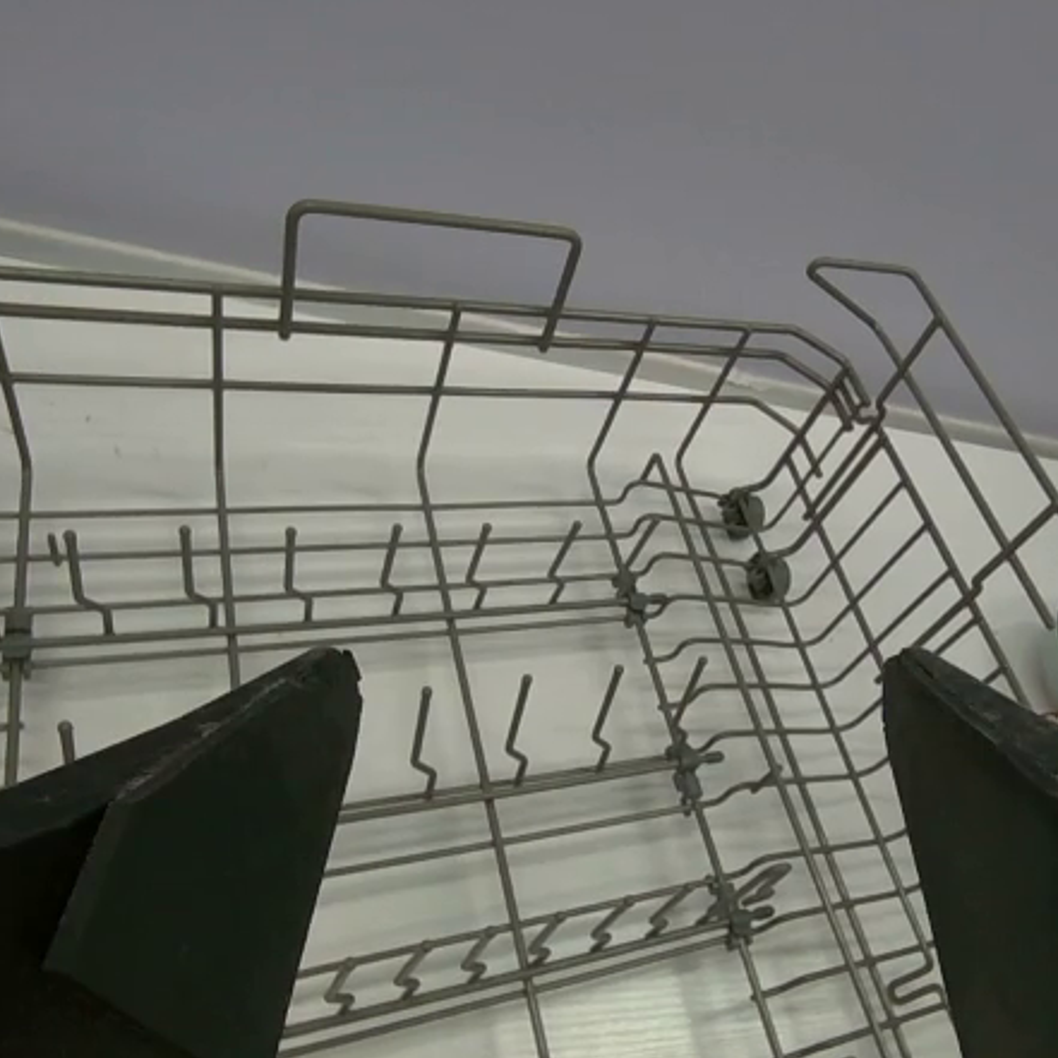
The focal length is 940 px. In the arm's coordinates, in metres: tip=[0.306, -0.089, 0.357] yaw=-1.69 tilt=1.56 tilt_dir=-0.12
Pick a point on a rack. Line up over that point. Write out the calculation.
Rack: at (617, 591)
Going straight down, the gripper lands at: (372, 1056)
Gap right in the image ≈ 0.094 m
Gap up in the image ≈ 0.252 m
Image right, in the arm's axes = (cos(yaw), sin(yaw)) = (cos(-1.69), sin(-1.69)) = (-0.119, -0.993)
Image up, in the arm's axes = (-sin(yaw), cos(yaw)) = (0.993, -0.119)
Move = gap right × image right + gap up × image up = 0.094 × (-0.119, -0.993) + 0.252 × (0.993, -0.119) = (0.239, -0.123) m
Target = tip + move = (0.306, -0.089) + (0.239, -0.123) = (0.545, -0.212) m
Length of the move = √(0.239² + (-0.123)²) = 0.269 m
Lined up before the move (within 0.02 m)? 0.269 ≥ 0.02, so no
